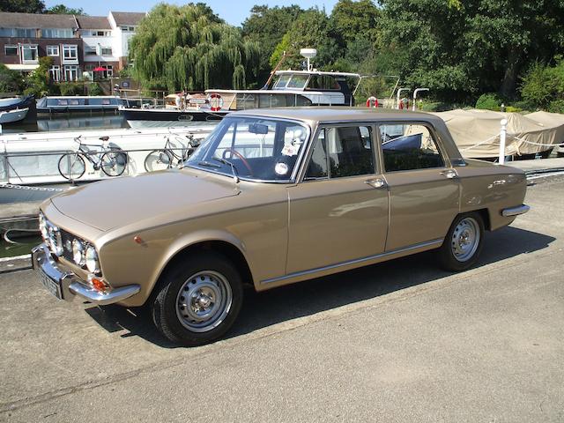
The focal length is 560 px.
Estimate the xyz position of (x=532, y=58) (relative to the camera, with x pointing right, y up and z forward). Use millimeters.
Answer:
(14912, 9094, 33188)

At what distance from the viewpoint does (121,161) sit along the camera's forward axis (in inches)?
492

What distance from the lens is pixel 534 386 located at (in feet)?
12.3

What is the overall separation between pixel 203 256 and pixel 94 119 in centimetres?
4356

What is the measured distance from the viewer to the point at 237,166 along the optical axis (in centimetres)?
497

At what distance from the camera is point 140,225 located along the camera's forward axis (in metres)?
3.87

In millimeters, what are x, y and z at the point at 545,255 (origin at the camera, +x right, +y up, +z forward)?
(3206, -532, 6801)

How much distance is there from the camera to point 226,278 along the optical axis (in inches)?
170

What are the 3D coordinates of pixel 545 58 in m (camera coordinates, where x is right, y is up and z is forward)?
(15.45, 8.95, 32.66)

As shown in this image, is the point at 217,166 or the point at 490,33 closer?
the point at 217,166

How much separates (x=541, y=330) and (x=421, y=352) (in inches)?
47.5

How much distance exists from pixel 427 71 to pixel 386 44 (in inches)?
155

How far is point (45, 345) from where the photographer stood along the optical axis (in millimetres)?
4277

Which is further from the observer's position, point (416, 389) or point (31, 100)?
point (31, 100)

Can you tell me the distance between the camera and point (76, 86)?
6406 centimetres

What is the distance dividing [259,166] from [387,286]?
1.90 meters

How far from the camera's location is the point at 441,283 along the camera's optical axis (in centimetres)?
579

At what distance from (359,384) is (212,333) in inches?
48.2

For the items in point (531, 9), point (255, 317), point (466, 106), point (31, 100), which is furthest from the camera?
point (31, 100)

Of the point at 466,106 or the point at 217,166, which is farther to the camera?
the point at 466,106

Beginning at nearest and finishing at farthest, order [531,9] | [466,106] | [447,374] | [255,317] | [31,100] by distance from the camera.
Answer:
[447,374], [255,317], [531,9], [466,106], [31,100]

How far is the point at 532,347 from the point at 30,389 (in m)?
3.66

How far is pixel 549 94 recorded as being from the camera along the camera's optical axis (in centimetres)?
2975
